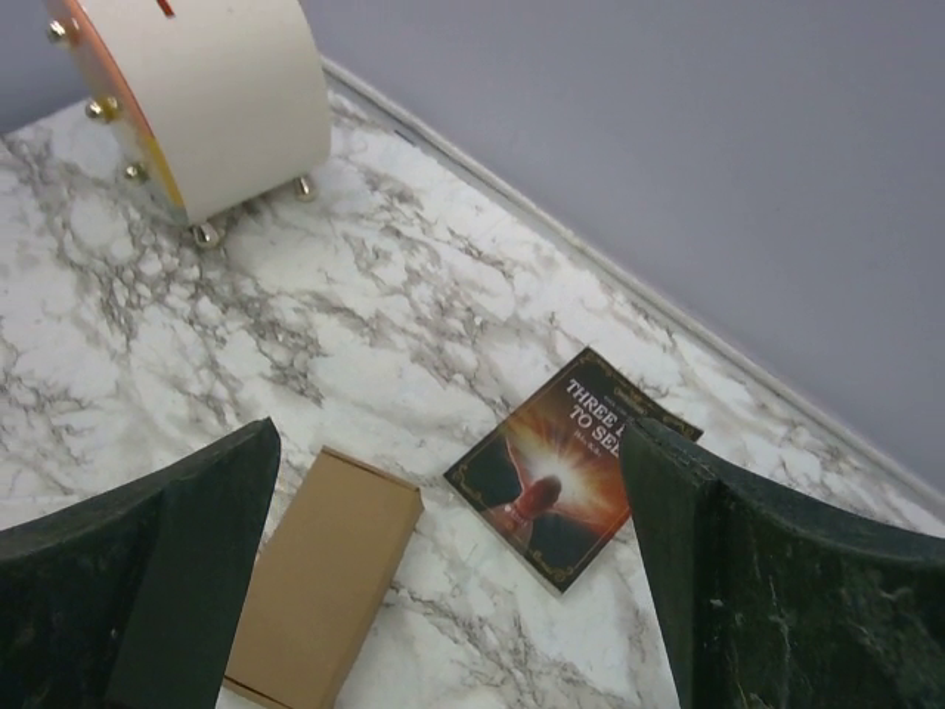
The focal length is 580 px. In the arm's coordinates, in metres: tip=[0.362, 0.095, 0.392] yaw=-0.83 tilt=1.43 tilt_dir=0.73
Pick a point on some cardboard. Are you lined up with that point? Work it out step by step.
Cardboard: pixel (327, 567)
Going straight down, the gripper lands at: (423, 623)
Error right in the image ~ -0.075 m
Error up in the image ~ 0.032 m
Image right, in the arm's axes = (cos(yaw), sin(yaw)) = (cos(-0.83), sin(-0.83)) = (0.675, -0.738)
Image up, in the arm's axes = (-sin(yaw), cos(yaw)) = (0.738, 0.675)
Move = error right * image right + error up * image up = -0.075 * (0.675, -0.738) + 0.032 * (0.738, 0.675) = (-0.027, 0.077) m
New position = tip + move = (0.362, 0.095) + (-0.027, 0.077) = (0.335, 0.172) m
Distance to move = sqrt((-0.027)**2 + 0.077**2) = 0.082 m
Lined up (within 0.02 m)? 0.082 >= 0.02, so no
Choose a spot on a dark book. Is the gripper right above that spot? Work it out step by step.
Dark book: pixel (542, 479)
Going straight down, the gripper lands at: (423, 623)
Error right in the image ~ 0.104 m
Error up in the image ~ 0.119 m
Image right, in the arm's axes = (cos(yaw), sin(yaw)) = (cos(-0.83), sin(-0.83)) = (0.675, -0.738)
Image up, in the arm's axes = (-sin(yaw), cos(yaw)) = (0.738, 0.675)
Move = error right * image right + error up * image up = 0.104 * (0.675, -0.738) + 0.119 * (0.738, 0.675) = (0.158, 0.004) m
New position = tip + move = (0.362, 0.095) + (0.158, 0.004) = (0.520, 0.099) m
Distance to move = sqrt(0.158**2 + 0.004**2) = 0.158 m
Lined up (within 0.02 m)? 0.158 >= 0.02, so no
